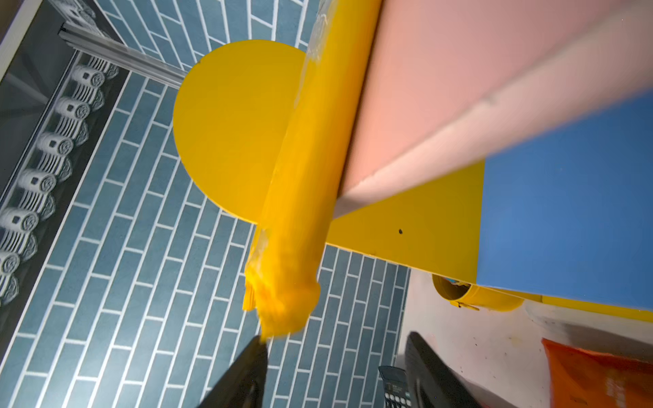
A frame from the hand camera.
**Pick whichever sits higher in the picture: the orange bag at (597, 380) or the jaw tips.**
In the picture, the jaw tips appear higher than the orange bag at (597, 380).

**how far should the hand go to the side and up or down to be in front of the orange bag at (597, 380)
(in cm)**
29.0 cm to the right and 17.6 cm down, roughly.

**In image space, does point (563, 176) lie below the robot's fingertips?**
No.

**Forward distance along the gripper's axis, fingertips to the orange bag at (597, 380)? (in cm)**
8.1 cm forward.

